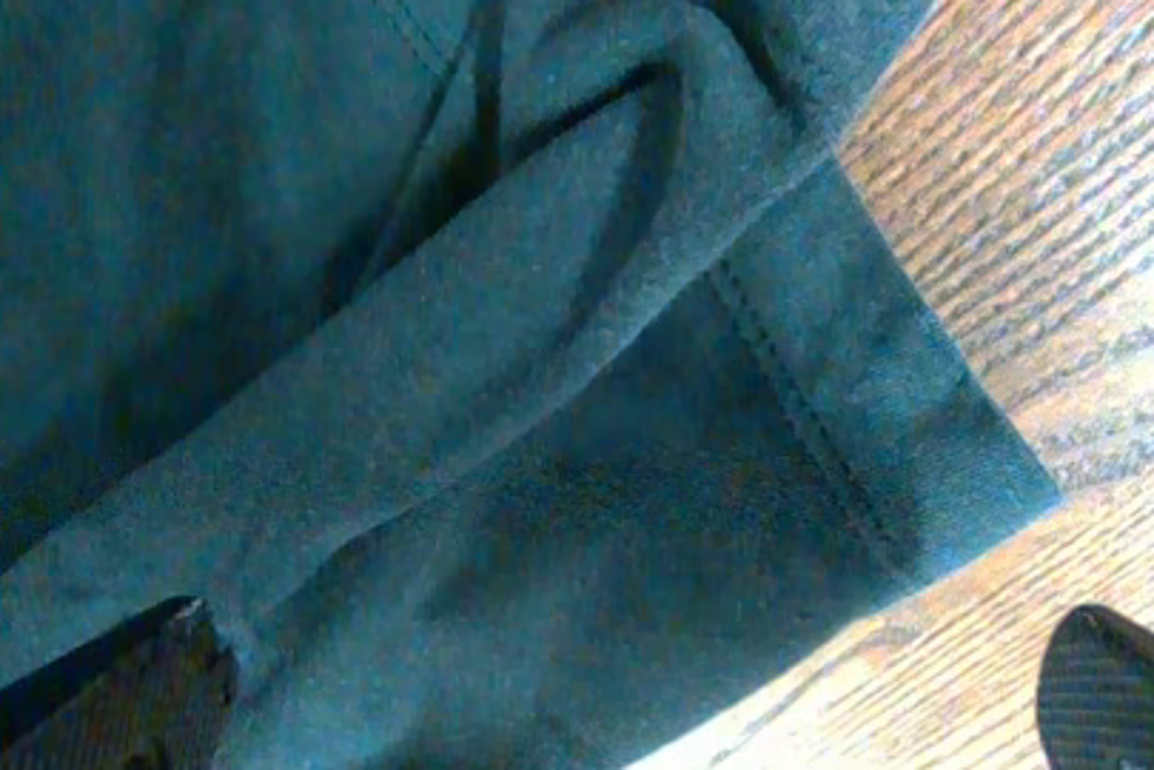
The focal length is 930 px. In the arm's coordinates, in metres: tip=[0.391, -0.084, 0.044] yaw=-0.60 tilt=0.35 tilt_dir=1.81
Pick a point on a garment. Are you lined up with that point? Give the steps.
Garment: pixel (320, 289)
Where the gripper would land: (718, 477)
Gap right in the image ~ -0.069 m
Gap up in the image ~ 0.026 m
Image right, in the arm's axes = (cos(yaw), sin(yaw)) = (cos(-0.60), sin(-0.60)) = (0.825, -0.565)
Image up, in the arm's axes = (-sin(yaw), cos(yaw)) = (0.565, 0.825)
Move = gap right * image right + gap up * image up = -0.069 * (0.825, -0.565) + 0.026 * (0.565, 0.825) = (-0.042, 0.060) m
New position = tip + move = (0.391, -0.084) + (-0.042, 0.060) = (0.349, -0.024) m
Length of the move = sqrt((-0.042)**2 + 0.060**2) = 0.073 m
Lined up (within 0.02 m)? 0.073 >= 0.02, so no
